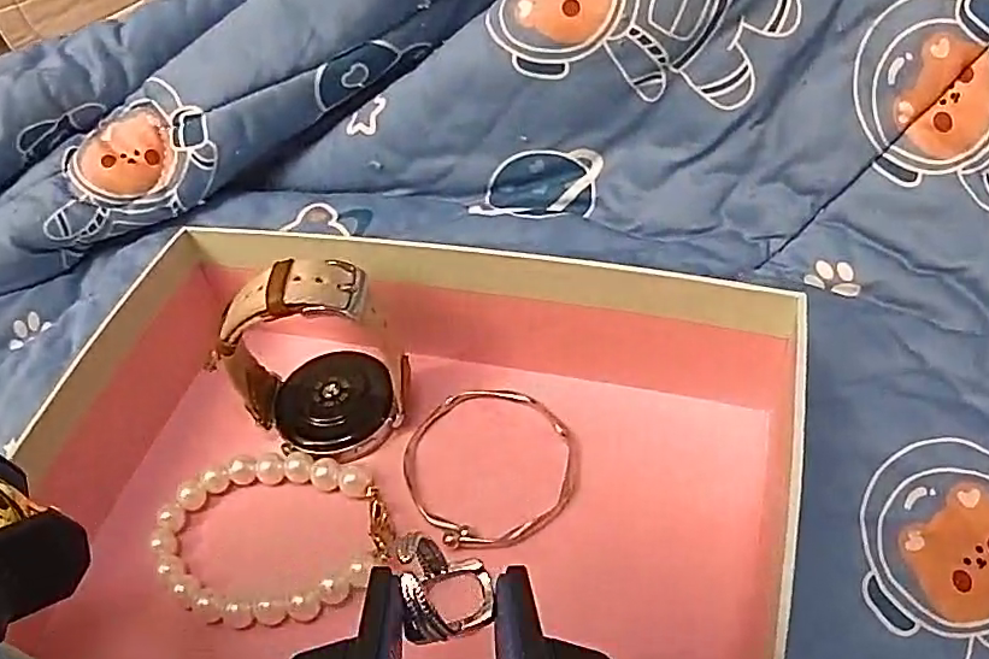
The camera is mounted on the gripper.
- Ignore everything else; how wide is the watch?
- 63 millimetres
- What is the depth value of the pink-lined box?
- 215 millimetres
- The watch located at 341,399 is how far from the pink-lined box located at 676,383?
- 102 millimetres
